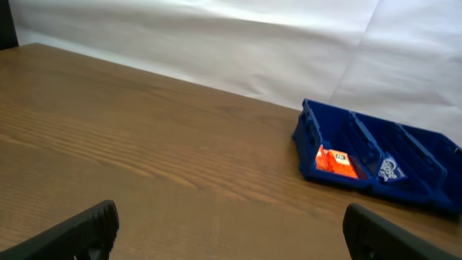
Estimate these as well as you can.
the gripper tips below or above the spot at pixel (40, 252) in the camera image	above
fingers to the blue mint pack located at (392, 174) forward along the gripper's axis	25.3 cm
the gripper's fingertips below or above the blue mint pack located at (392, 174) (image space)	below
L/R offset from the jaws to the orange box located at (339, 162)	17.1 cm right
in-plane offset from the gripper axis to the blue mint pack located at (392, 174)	25.6 cm right, 15.9 cm down
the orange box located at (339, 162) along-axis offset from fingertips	26.1 cm
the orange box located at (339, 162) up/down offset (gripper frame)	14.6 cm down
